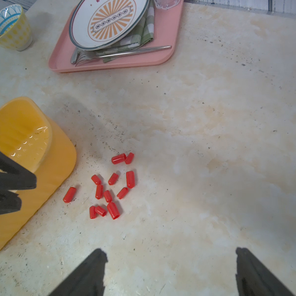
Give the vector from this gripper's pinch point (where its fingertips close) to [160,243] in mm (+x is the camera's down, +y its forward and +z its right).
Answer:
(62, 121, 3)

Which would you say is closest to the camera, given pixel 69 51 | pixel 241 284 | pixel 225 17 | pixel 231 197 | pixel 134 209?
pixel 241 284

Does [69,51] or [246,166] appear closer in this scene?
[246,166]

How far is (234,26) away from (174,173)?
0.930 ft

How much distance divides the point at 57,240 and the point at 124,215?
113 mm

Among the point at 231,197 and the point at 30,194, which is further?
the point at 30,194

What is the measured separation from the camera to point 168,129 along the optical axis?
0.886 ft

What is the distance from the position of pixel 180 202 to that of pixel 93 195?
0.14 m

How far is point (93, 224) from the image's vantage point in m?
0.26

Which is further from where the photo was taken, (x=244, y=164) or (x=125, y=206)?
(x=125, y=206)

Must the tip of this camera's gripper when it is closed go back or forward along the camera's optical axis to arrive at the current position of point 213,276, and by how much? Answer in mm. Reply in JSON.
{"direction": "forward", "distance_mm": 86}

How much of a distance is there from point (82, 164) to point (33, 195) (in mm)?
77

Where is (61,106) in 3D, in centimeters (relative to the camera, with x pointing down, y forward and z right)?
(-7.9, 38.1, -17.5)

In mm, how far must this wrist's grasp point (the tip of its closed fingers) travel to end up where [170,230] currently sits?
132

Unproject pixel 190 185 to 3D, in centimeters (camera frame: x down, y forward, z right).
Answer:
(5.0, 22.5, 6.1)

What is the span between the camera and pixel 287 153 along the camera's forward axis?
0.634 ft

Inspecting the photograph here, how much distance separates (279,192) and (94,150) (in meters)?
0.29

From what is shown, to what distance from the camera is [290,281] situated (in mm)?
150

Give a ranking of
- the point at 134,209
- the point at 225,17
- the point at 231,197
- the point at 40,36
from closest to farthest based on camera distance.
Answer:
the point at 231,197, the point at 134,209, the point at 225,17, the point at 40,36

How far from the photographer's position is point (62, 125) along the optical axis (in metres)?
0.36

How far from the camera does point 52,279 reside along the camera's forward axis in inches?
9.89

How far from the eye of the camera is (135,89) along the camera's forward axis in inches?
12.84

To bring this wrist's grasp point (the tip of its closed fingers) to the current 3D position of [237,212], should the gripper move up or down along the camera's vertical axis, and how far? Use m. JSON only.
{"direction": "down", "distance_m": 0.021}

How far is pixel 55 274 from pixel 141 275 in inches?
5.21

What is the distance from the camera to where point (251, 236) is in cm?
17.7

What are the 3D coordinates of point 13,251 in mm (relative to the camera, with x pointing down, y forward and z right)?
(155, 292, -210)

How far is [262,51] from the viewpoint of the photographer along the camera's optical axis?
261mm
